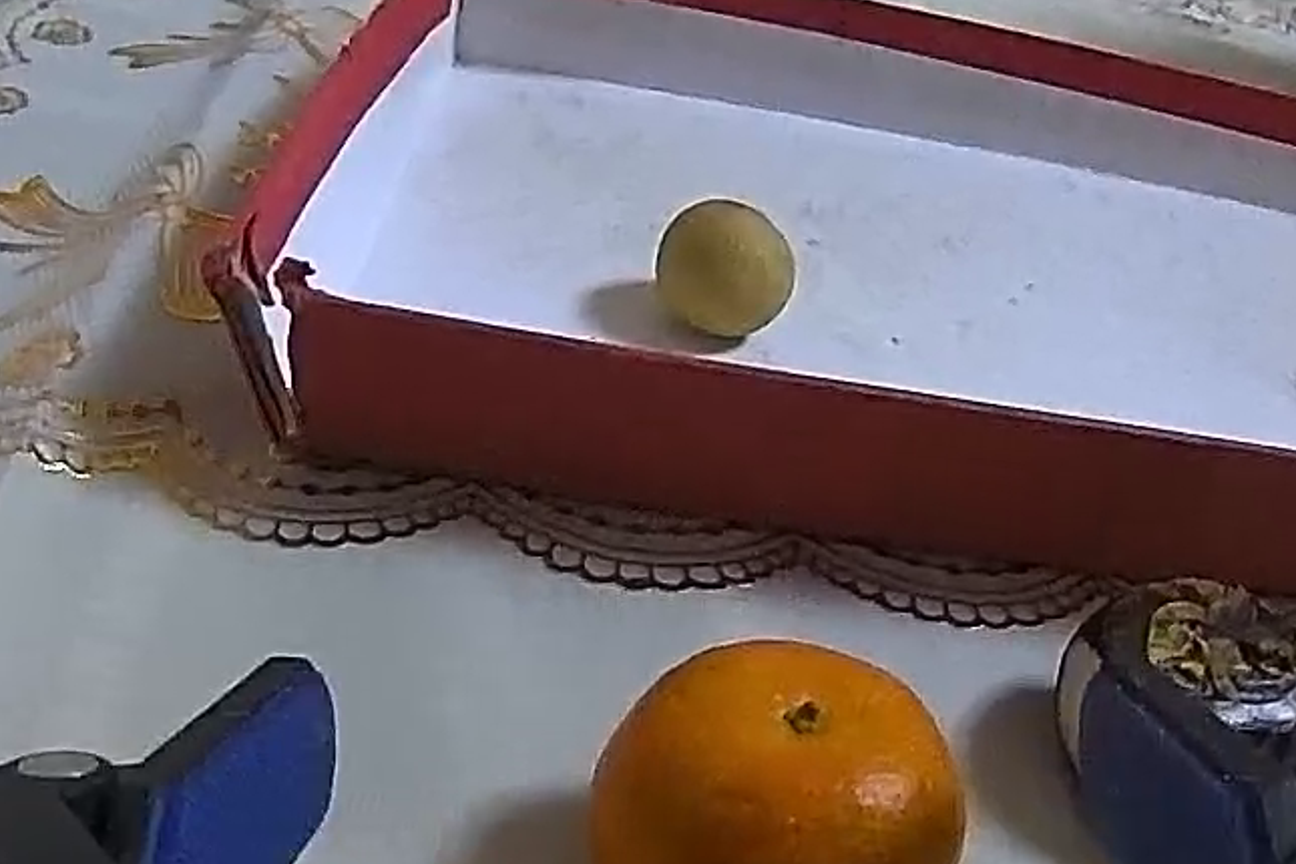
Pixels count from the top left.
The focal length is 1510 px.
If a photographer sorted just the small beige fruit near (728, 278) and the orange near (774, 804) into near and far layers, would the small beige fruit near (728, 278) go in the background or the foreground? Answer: The background.
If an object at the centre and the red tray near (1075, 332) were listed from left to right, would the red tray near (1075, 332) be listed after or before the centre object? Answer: After.
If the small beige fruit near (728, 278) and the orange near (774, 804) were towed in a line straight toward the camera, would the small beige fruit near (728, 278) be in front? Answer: No.
